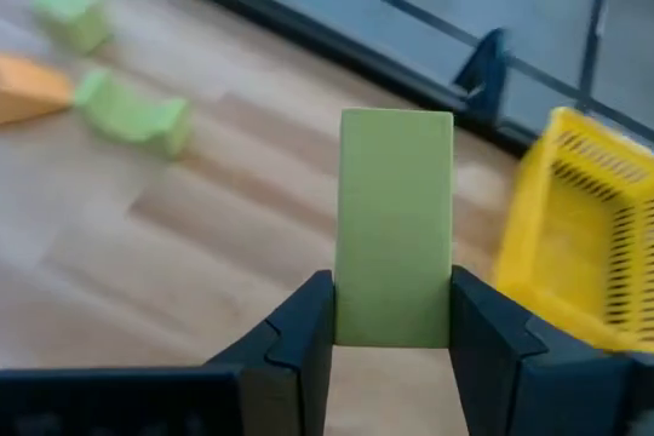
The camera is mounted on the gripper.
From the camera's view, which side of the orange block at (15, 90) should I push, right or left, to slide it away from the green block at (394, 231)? right
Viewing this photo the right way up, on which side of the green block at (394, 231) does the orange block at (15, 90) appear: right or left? left
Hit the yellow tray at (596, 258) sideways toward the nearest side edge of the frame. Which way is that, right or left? right
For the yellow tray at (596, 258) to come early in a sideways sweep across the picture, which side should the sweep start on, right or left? right
